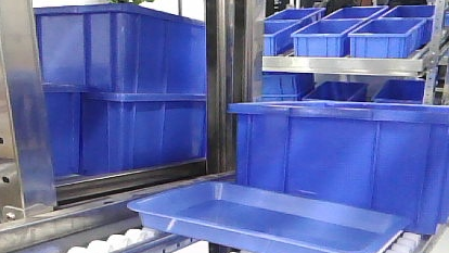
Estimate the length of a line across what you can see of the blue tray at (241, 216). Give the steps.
Actual span ≈ 32.8 cm
Endpoints: (149, 196), (383, 247)
Span in the image = √((383 − 149)² + (247 − 196)²) = 239 px
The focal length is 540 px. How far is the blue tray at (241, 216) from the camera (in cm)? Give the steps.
Depth = focal length × actual span ÷ span in the image = 540 × 32.8 ÷ 239 = 74.1 cm
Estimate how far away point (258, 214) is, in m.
0.810
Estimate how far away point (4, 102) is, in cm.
64.7
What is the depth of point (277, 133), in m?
0.852
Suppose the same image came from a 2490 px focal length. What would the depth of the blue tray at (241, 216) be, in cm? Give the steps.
Depth = focal length × actual span ÷ span in the image = 2490 × 32.8 ÷ 239 = 341.7 cm
